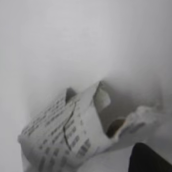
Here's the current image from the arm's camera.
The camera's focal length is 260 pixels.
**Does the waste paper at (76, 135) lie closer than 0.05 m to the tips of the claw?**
Yes.

